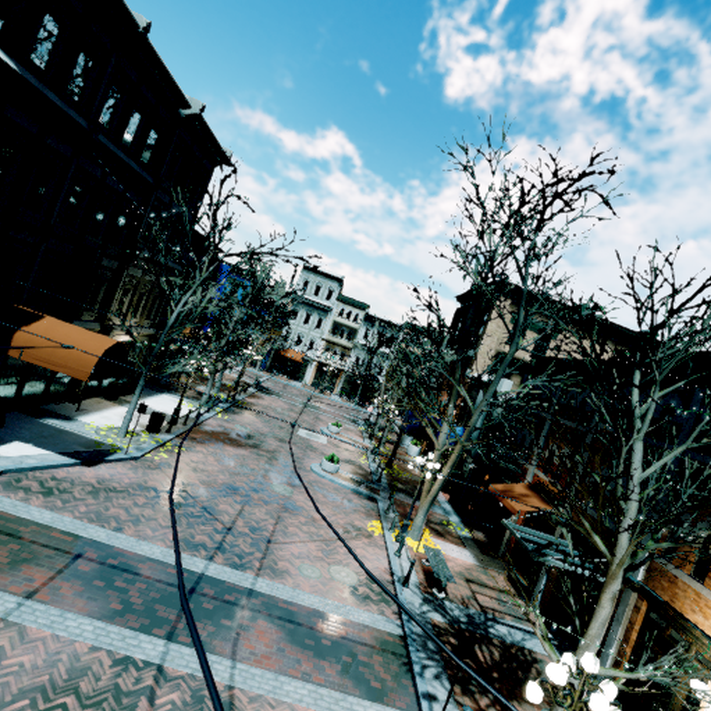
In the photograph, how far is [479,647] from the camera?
12217 millimetres

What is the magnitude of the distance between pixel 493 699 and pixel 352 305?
4850cm

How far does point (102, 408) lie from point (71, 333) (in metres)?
8.39

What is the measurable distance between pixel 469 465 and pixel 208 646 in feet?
56.1

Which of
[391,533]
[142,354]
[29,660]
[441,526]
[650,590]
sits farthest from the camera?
[142,354]

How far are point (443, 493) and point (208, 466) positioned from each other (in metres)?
14.8

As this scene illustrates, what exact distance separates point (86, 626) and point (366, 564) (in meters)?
8.55

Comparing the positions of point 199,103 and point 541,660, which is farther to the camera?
point 199,103

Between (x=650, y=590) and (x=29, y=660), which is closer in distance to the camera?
(x=29, y=660)

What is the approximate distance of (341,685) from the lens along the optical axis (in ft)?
30.8

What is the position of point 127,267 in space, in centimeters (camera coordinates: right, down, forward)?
(-1008, -389, 2035)

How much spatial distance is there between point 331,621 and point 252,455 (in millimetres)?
11802

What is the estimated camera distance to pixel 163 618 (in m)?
9.64

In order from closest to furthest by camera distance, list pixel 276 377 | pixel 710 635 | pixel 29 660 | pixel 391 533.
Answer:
1. pixel 29 660
2. pixel 710 635
3. pixel 391 533
4. pixel 276 377

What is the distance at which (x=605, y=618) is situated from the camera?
7.81 meters

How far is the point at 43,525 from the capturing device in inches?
449

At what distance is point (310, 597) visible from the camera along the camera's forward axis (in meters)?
12.1

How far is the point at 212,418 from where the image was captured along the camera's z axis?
26.4 m

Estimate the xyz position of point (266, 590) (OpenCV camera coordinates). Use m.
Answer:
(-2.28, 6.12, 11.77)

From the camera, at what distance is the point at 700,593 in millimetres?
9707

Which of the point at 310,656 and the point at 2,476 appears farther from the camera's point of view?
the point at 2,476

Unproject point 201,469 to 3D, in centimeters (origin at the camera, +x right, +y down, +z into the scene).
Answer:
(-613, 459, 1827)

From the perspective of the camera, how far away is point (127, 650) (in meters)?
8.55
